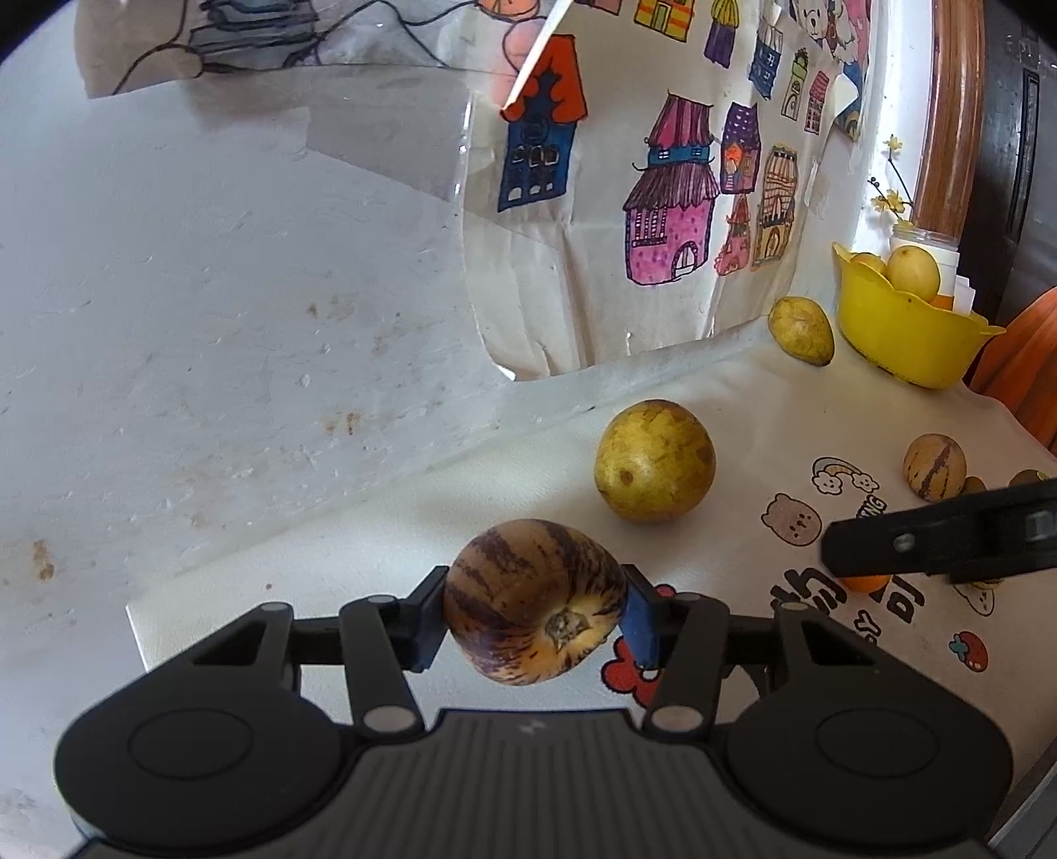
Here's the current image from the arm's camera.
[request] The yellow bowl @ (923, 344) never gets reached by a sideways scan starting at the image centre if the scan goes which way, left or right?
[reply] left
[request] For a person standing where the camera is and facing the same way, which hand, right or left, is nearer to the yellow bowl @ (923, 344)?
[reply] right
